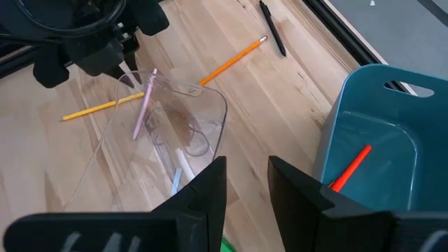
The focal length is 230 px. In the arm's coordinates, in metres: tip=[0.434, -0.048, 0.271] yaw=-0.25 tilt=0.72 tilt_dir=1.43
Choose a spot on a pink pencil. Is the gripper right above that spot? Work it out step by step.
Pink pencil: pixel (144, 105)
Going straight down, the gripper lands at: (252, 197)
Error right in the image ~ -0.199 m
Error up in the image ~ 0.167 m
Image right, in the arm's axes = (cos(yaw), sin(yaw)) = (cos(-0.25), sin(-0.25)) = (0.969, -0.247)
Image up, in the arm's axes = (-sin(yaw), cos(yaw)) = (0.247, 0.969)
Move = error right * image right + error up * image up = -0.199 * (0.969, -0.247) + 0.167 * (0.247, 0.969) = (-0.152, 0.211) m
Goal = tip + move = (0.434, -0.048) + (-0.152, 0.211) = (0.282, 0.163) m
Length of the move = sqrt((-0.152)**2 + 0.211**2) = 0.260 m
Lined up (within 0.02 m)? 0.260 >= 0.02, so no
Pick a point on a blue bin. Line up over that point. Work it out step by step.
Blue bin: pixel (392, 105)
Going straight down, the gripper lands at: (252, 197)
Error right in the image ~ 0.223 m
Error up in the image ~ 0.132 m
Image right, in the arm's axes = (cos(yaw), sin(yaw)) = (cos(-0.25), sin(-0.25)) = (0.969, -0.247)
Image up, in the arm's axes = (-sin(yaw), cos(yaw)) = (0.247, 0.969)
Move = error right * image right + error up * image up = 0.223 * (0.969, -0.247) + 0.132 * (0.247, 0.969) = (0.249, 0.073) m
Goal = tip + move = (0.434, -0.048) + (0.249, 0.073) = (0.683, 0.025) m
Length of the move = sqrt(0.249**2 + 0.073**2) = 0.259 m
Already lined up (within 0.02 m)? 0.259 >= 0.02, so no
